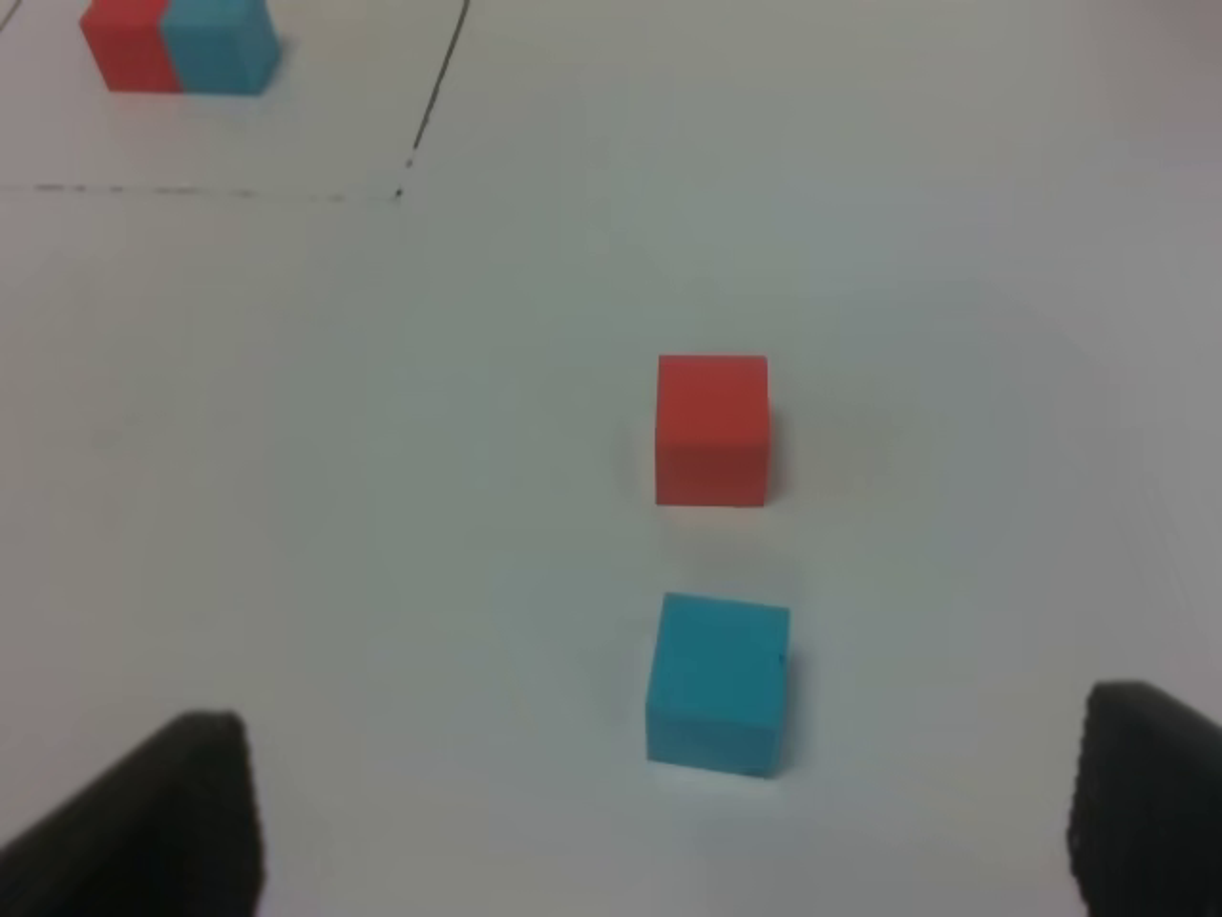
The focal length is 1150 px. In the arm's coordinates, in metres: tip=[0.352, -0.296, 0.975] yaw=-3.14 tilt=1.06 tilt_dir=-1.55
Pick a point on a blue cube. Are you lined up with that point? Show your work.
Blue cube: pixel (716, 682)
Where the gripper would land if it went straight down: below the picture
Offset right in the picture ≈ 0.022 m
Offset up in the picture ≈ 0.109 m
Picture right, in the arm's axes = (cos(yaw), sin(yaw)) = (cos(-3.14), sin(-3.14)) = (-1.000, -0.002)
Picture up, in the arm's axes = (-sin(yaw), cos(yaw)) = (0.002, -1.000)
Move = offset right · picture right + offset up · picture up = 0.022 · (-1.000, -0.002) + 0.109 · (0.002, -1.000) = (-0.022, -0.109) m
New position = tip + move = (0.352, -0.296) + (-0.022, -0.109) = (0.330, -0.405) m
Distance to move = √((-0.022)² + (-0.109)²) = 0.111 m
Lined up (within 0.02 m)? 0.111 ≥ 0.02, so no
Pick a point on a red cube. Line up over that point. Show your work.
Red cube: pixel (713, 426)
Where the gripper would land if it went straight down: below the picture
Offset right in the picture ≈ 0.027 m
Offset up in the picture ≈ 0.204 m
Picture right, in the arm's axes = (cos(yaw), sin(yaw)) = (cos(-3.14), sin(-3.14)) = (-1.000, -0.002)
Picture up, in the arm's axes = (-sin(yaw), cos(yaw)) = (0.002, -1.000)
Move = offset right · picture right + offset up · picture up = 0.027 · (-1.000, -0.002) + 0.204 · (0.002, -1.000) = (-0.027, -0.204) m
New position = tip + move = (0.352, -0.296) + (-0.027, -0.204) = (0.325, -0.500) m
Distance to move = √((-0.027)² + (-0.204)²) = 0.206 m
Lined up before the move (within 0.02 m)? 0.206 ≥ 0.02, so no
